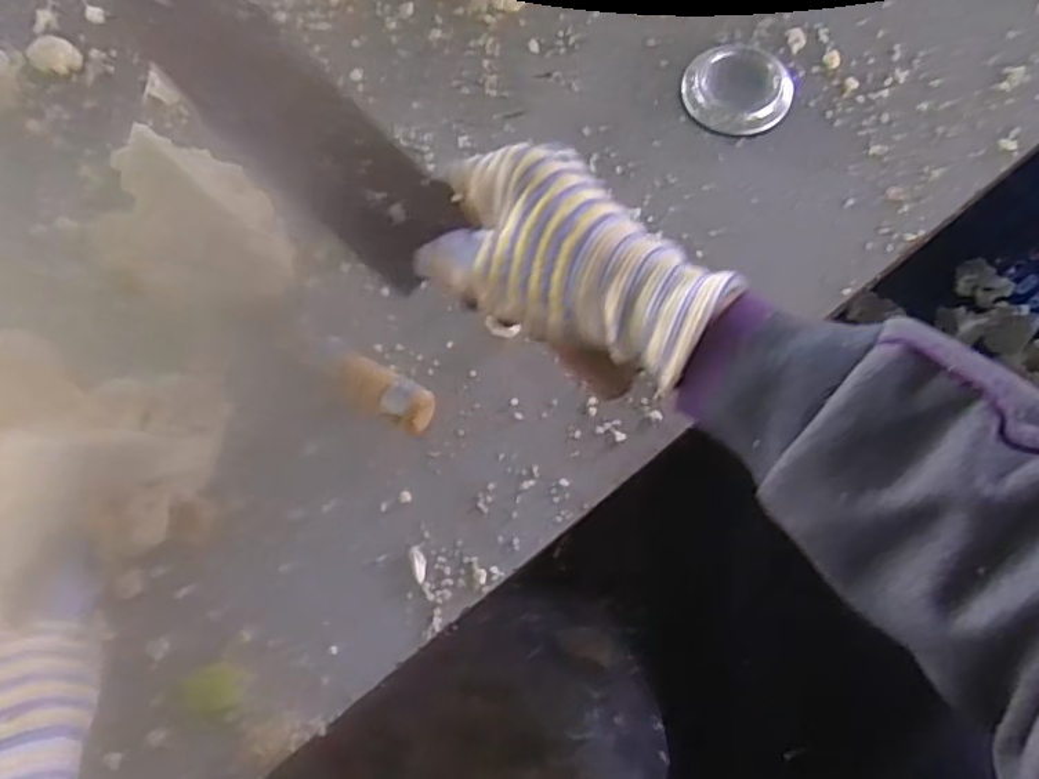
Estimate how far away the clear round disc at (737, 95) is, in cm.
45.6
